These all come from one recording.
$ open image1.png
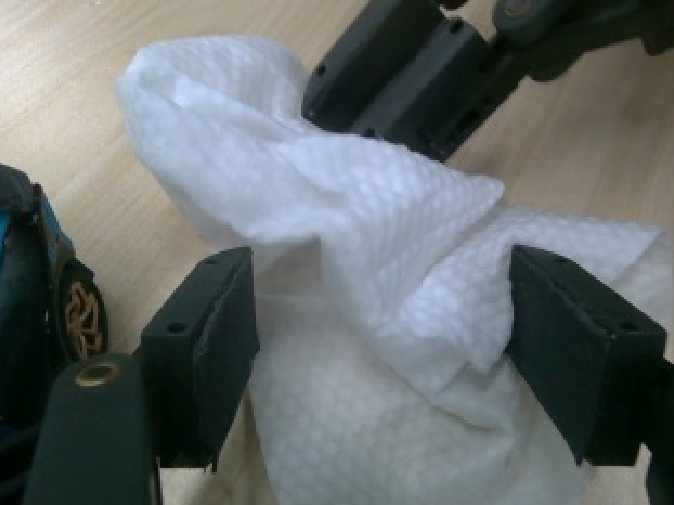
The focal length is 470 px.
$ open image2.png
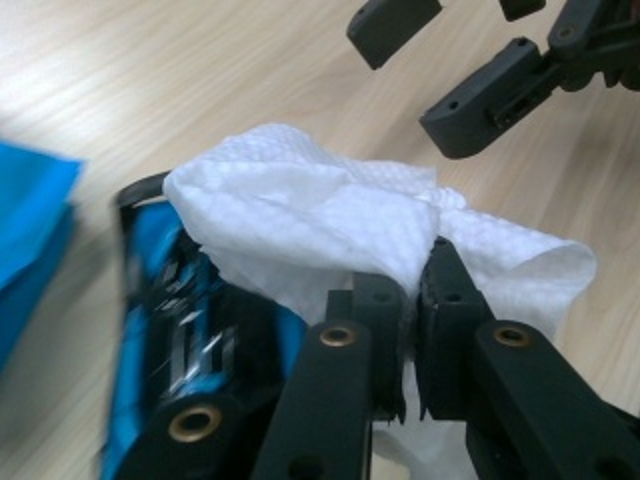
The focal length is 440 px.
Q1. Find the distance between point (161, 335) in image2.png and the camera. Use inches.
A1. around 6 inches

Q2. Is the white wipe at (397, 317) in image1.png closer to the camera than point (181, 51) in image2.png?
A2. yes

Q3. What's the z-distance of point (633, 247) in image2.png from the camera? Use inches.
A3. around 8 inches

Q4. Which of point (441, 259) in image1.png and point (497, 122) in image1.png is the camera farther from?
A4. point (497, 122) in image1.png

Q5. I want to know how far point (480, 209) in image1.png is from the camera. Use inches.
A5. around 4 inches

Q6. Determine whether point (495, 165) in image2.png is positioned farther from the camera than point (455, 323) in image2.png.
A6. yes

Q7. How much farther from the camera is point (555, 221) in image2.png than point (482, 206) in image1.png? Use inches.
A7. 4 inches

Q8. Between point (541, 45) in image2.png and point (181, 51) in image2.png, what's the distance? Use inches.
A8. around 9 inches

